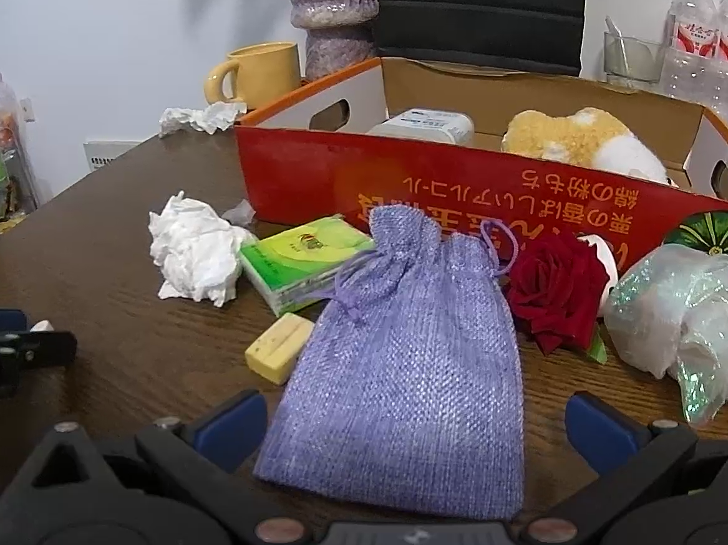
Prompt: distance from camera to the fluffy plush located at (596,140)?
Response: 12.1 inches

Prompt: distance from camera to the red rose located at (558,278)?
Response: 7.6 inches

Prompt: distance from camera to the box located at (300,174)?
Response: 10.5 inches

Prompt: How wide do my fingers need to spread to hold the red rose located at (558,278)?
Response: 1.7 inches

